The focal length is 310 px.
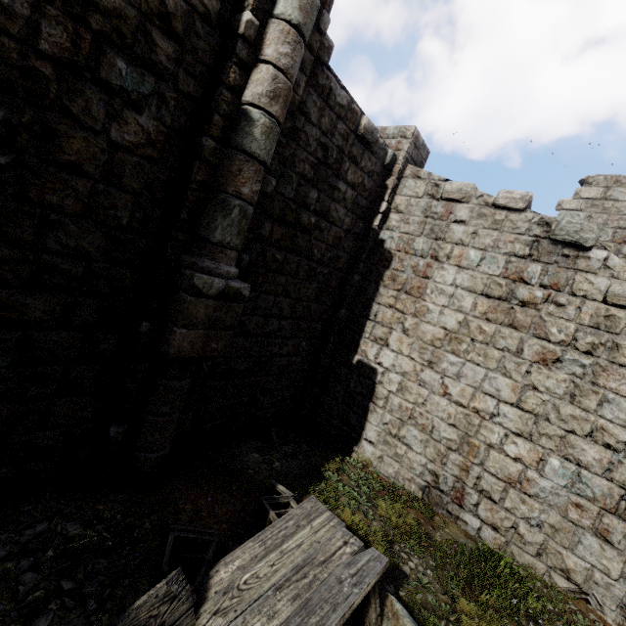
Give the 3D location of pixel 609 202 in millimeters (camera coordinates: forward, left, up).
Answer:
(9555, -9062, 3359)

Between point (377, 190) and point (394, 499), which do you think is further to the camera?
point (377, 190)

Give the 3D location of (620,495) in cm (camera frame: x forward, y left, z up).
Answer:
(523, -514, -305)

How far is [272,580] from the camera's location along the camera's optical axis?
11.1 feet

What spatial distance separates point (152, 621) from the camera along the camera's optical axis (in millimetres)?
2781

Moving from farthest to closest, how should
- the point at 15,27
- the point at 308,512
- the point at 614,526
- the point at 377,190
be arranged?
the point at 377,190 → the point at 614,526 → the point at 308,512 → the point at 15,27

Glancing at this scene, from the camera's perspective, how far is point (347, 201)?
24.2 feet

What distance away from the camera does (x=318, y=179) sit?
21.1 feet

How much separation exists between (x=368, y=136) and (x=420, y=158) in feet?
7.98

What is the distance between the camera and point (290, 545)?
380cm

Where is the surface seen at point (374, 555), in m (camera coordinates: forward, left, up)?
(3.52, -0.69, -2.73)

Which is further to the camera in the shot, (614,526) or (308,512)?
(614,526)

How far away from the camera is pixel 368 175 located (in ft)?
25.0

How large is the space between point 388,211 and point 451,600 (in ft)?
25.5

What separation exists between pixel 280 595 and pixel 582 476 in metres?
5.57

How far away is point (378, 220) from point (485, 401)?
4930mm

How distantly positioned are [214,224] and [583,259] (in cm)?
663

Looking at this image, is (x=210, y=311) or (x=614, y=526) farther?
(x=614, y=526)

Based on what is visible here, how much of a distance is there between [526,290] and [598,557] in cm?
472

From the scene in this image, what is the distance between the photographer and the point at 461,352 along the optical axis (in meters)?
6.84

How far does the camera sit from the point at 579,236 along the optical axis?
588 centimetres

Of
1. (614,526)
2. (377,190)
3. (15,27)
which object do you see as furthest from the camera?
(377,190)

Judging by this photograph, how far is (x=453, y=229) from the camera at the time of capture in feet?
23.9
